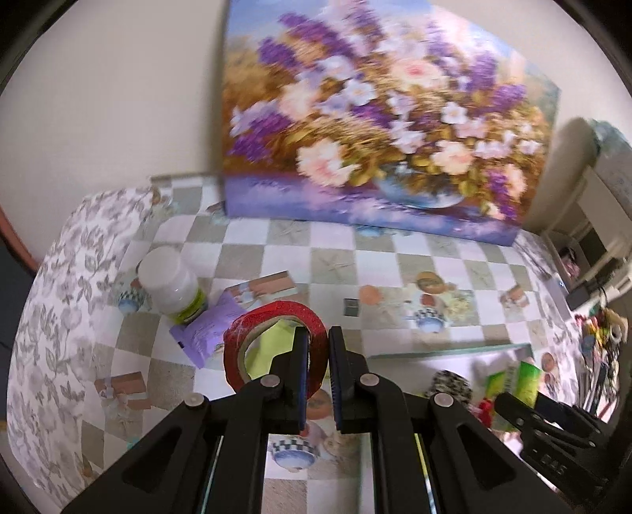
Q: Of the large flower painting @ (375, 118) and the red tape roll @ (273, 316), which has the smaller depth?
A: red tape roll
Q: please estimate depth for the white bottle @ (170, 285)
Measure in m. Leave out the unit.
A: 0.20
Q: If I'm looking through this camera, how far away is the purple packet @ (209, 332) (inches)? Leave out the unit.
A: 10
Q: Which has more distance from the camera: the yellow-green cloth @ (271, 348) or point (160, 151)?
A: point (160, 151)
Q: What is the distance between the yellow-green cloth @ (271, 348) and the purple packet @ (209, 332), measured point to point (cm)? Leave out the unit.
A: 7
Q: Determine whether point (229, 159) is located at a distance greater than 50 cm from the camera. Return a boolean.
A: False
